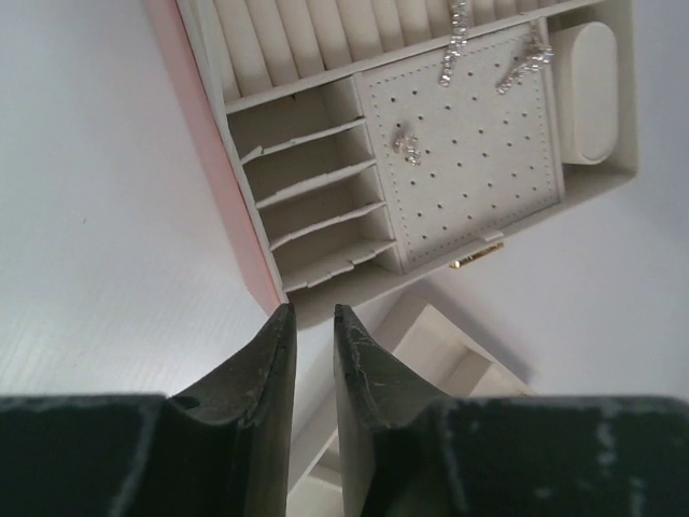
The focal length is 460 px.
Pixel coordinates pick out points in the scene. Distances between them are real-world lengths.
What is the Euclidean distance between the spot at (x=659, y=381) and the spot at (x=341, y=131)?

It's about 18.4 inches.

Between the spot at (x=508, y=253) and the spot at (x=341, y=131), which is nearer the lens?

the spot at (x=341, y=131)

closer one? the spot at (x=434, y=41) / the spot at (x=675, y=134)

Looks like the spot at (x=434, y=41).

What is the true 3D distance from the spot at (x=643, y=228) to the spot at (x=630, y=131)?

About 7.5 inches.

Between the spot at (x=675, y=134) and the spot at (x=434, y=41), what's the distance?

Just about 12.4 inches.

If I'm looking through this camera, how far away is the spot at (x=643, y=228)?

Maybe 16.7 inches.

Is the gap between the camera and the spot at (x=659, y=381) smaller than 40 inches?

yes

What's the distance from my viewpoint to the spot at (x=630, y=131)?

I'd say 10.6 inches.

